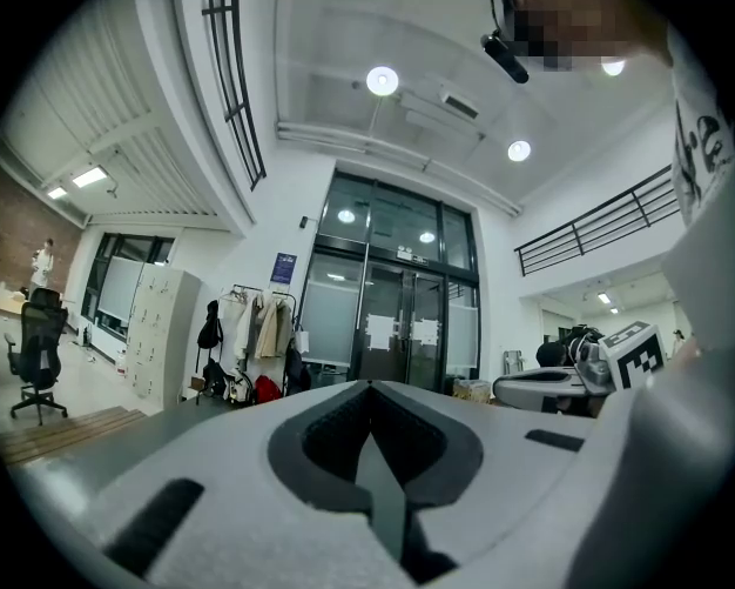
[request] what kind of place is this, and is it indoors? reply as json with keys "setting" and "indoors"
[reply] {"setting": "office or workspace with a high ceiling", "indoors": true}
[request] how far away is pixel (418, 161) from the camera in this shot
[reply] 3.40 m
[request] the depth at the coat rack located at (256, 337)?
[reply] 1.93 m
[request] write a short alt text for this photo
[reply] wide-angle gripper view of a white, high-ceilinged room with tall glass doors.
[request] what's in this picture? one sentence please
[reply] a fisheye view over a gripper's grey and black jaws, looking into a bright, high-ceilinged room with glass doors, clothes hanging on a rack, pale lockers and a black office chair.
